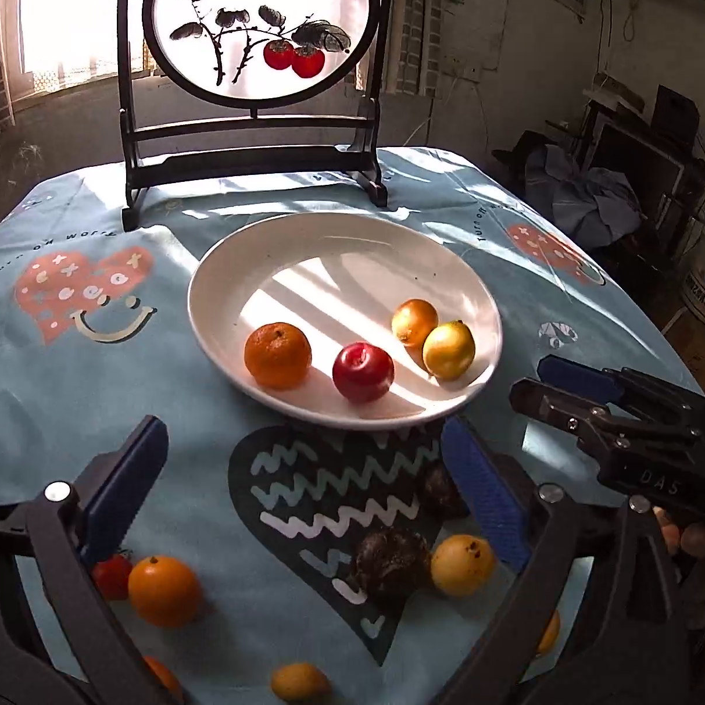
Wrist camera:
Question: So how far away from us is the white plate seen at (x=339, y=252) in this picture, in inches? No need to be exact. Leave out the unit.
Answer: 14

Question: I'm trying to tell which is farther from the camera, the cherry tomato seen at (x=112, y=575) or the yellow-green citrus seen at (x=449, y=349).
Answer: yellow-green citrus

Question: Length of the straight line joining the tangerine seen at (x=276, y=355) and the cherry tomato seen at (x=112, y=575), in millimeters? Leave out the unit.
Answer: 163

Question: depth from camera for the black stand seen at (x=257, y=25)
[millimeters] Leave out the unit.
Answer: 337

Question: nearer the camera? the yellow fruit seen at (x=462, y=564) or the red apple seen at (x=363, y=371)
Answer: yellow fruit

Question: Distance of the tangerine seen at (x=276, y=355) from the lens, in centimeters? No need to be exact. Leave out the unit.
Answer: 22

